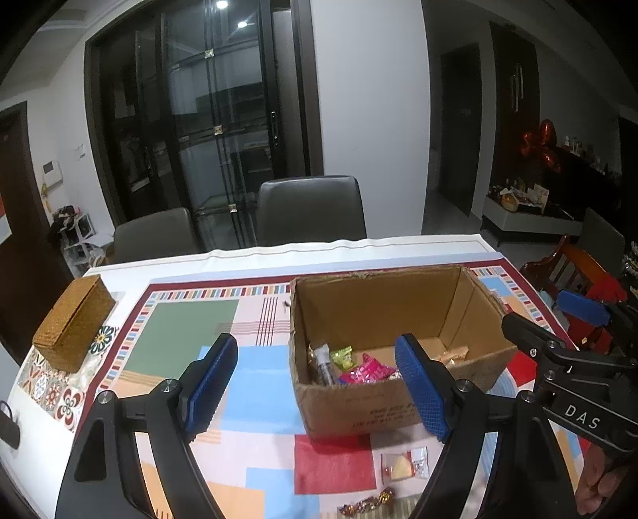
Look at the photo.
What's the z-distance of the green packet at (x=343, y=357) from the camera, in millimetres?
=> 339 mm
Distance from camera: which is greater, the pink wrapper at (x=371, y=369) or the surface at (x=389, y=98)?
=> the surface at (x=389, y=98)
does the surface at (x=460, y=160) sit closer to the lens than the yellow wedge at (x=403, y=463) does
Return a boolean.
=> false
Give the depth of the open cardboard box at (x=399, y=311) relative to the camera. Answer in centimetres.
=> 32 cm
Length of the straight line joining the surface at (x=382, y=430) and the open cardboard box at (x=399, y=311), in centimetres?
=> 16 cm
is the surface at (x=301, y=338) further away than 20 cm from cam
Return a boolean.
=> true
